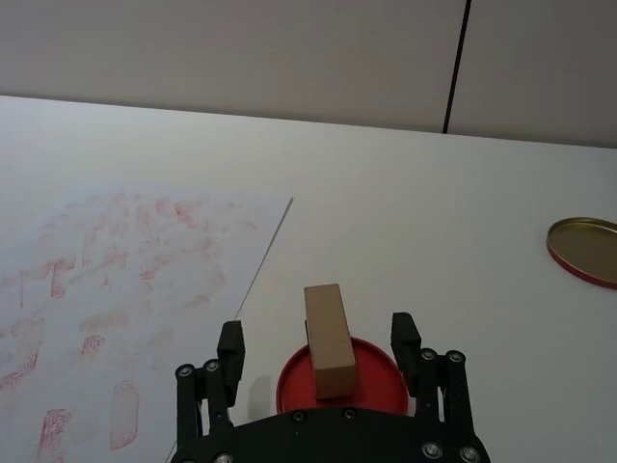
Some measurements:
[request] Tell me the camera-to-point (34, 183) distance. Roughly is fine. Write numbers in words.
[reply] thirty-seven centimetres
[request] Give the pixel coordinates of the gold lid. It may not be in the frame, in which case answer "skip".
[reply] (584, 250)
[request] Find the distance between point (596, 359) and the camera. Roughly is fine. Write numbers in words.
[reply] twenty-one centimetres
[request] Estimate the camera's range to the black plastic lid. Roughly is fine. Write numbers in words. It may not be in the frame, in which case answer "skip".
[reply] skip
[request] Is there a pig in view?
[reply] no
